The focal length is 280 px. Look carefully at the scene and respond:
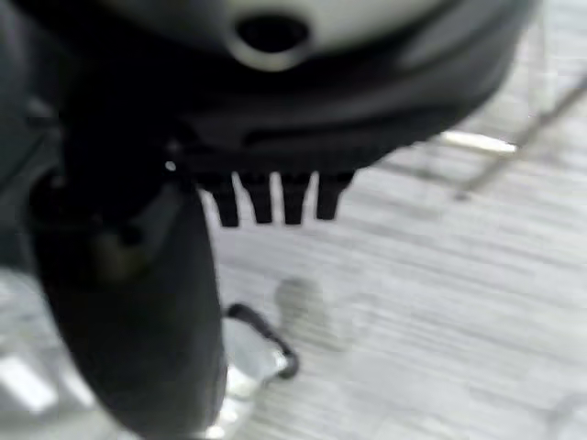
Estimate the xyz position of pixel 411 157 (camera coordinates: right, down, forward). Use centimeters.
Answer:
(27.4, -16.8, 64.2)

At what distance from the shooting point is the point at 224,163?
0.182ft

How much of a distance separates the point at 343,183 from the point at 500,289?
0.564 meters

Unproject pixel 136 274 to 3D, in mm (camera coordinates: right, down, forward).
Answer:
(-31, 9, 55)

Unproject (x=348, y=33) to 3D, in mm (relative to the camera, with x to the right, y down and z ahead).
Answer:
(8, -29, 41)

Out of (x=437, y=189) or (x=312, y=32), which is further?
(x=437, y=189)

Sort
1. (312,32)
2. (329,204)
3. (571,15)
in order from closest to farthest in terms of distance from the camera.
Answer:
(312,32) → (329,204) → (571,15)

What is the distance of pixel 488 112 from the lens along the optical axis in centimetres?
65.2

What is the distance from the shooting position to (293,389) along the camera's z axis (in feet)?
1.641

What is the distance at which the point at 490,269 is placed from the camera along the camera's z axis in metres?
0.525

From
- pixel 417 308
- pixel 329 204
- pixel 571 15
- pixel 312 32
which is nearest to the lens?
pixel 312 32

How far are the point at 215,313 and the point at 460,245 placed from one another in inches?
23.17

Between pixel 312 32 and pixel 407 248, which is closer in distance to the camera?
pixel 312 32

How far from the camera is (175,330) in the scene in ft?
0.214

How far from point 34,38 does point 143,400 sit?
0.077 metres

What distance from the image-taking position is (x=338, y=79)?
4.5 centimetres

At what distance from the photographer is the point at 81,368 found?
0.062 m

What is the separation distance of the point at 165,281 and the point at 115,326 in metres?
0.013

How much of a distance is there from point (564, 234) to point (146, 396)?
2.372 feet

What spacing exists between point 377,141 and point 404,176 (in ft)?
2.051

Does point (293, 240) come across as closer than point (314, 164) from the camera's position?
No

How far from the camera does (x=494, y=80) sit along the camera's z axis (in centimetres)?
5.4

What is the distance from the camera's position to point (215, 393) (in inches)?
3.40
